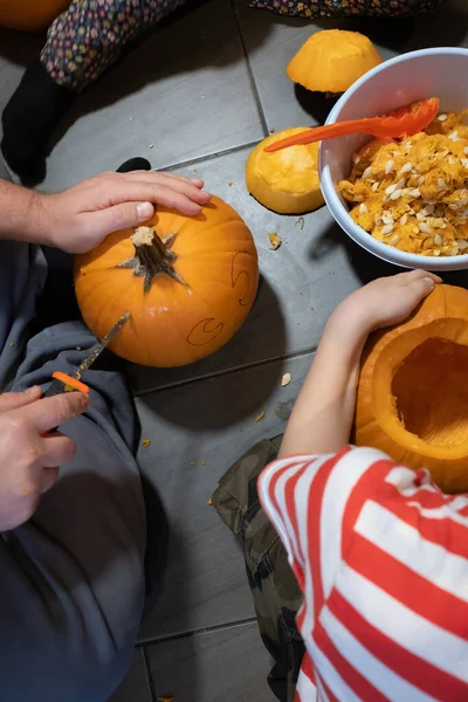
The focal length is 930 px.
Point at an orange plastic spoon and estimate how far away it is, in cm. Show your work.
Position in the image: (372, 125)
Endpoints: (265, 149), (438, 111)
Span in pixels = sqrt((438 - 265)^2 + (149 - 111)^2) = 177 px
True span: about 21.7 cm
Depth = focal length * true span / span in pixels = 930 * 21.7 / 177 = 114.0 cm
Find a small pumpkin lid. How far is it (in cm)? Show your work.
Position in the image: (332, 60)
Endpoints: (287, 73), (376, 49)
Span in pixels = sqrt((376 - 287)^2 + (73 - 49)^2) = 92 px
True span: about 12.0 cm
Depth = focal length * true span / span in pixels = 930 * 12.0 / 92 = 121.3 cm
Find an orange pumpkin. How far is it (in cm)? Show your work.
Position in the image: (171, 284)
Endpoints: (84, 319), (255, 252)
Span in pixels = sqrt((255 - 84)^2 + (319 - 252)^2) = 184 px
True span: about 21.3 cm
Depth = focal length * true span / span in pixels = 930 * 21.3 / 184 = 107.7 cm
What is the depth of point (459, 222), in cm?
110.9
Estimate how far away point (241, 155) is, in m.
1.327
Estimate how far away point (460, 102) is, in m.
1.164
